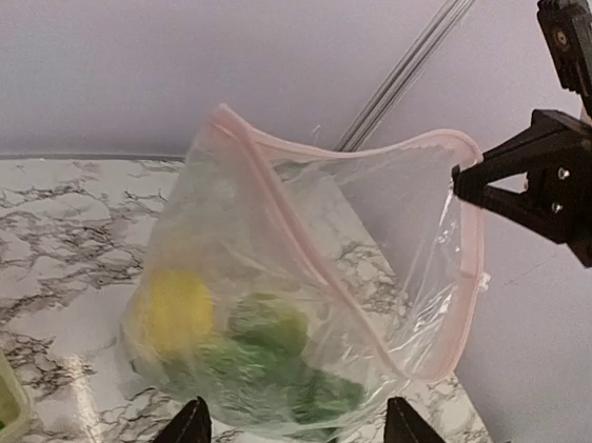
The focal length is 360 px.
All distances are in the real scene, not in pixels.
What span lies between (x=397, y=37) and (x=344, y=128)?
0.238 m

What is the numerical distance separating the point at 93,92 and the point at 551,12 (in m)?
0.520

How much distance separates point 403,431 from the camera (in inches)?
2.82

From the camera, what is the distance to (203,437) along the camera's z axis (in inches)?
3.30

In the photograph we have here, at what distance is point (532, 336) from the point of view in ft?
1.659

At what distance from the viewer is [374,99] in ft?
2.363

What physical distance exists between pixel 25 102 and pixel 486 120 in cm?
74.2

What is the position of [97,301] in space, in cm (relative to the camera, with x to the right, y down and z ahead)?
(-22.4, 8.9, 35.1)

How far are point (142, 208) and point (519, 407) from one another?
28.95 inches

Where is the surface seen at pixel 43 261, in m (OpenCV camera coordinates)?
(-0.294, 0.045, 0.341)

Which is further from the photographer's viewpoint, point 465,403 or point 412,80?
point 412,80

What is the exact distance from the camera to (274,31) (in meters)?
0.494

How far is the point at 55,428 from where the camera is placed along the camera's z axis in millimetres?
240

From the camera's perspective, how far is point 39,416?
238 mm

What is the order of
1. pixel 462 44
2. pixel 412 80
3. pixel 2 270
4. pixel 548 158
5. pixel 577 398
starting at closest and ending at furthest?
pixel 548 158 → pixel 2 270 → pixel 577 398 → pixel 462 44 → pixel 412 80

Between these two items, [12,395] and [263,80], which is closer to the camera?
[12,395]

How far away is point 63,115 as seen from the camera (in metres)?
0.425

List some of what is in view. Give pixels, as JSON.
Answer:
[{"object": "yellow lemon", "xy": [174, 309]}, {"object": "zipper", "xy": [477, 248]}]
